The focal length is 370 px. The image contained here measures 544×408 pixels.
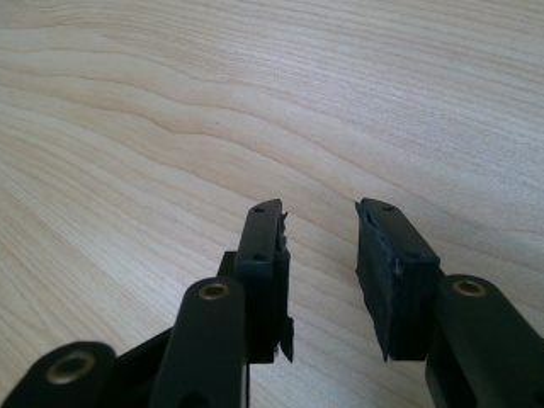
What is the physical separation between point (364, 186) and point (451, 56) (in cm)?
5.8

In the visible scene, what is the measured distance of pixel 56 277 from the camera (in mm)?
177

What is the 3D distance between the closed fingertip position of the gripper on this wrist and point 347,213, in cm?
2.7

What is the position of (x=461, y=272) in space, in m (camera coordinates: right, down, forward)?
(0.062, 0.022, 0.117)

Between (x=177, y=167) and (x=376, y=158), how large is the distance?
0.284 feet

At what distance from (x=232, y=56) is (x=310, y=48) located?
3.7cm

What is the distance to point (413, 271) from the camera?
0.227ft

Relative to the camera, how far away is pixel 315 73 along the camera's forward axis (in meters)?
0.153

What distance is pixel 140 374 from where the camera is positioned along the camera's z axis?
64mm

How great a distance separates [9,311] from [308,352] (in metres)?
0.149

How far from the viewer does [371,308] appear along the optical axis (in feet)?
0.300

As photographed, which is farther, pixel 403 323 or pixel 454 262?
pixel 454 262

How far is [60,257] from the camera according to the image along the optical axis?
7.04 inches

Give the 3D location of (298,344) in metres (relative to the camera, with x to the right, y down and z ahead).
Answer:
(0.010, 0.050, 0.131)

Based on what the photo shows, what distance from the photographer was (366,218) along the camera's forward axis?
93 millimetres

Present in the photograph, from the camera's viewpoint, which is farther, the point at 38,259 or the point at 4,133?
the point at 4,133

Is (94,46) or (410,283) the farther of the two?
(94,46)

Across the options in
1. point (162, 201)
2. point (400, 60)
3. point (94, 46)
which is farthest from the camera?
point (94, 46)

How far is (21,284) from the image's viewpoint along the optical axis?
0.603 ft

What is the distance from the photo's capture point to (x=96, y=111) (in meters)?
0.193

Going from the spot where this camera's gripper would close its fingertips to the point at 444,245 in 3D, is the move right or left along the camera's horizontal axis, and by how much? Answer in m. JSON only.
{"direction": "right", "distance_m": 0.043}

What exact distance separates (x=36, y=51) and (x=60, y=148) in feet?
0.239

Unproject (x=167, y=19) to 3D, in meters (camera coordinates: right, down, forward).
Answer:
(-0.053, -0.094, 0.191)

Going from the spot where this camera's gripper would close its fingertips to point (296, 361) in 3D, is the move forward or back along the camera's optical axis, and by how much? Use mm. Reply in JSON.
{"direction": "forward", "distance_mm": 18}

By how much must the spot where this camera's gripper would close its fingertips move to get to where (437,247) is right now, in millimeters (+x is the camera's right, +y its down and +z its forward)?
(41, 8, 10)

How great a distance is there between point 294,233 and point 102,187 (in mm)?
99

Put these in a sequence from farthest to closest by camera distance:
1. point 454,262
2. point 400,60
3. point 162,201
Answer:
point 162,201 > point 400,60 > point 454,262
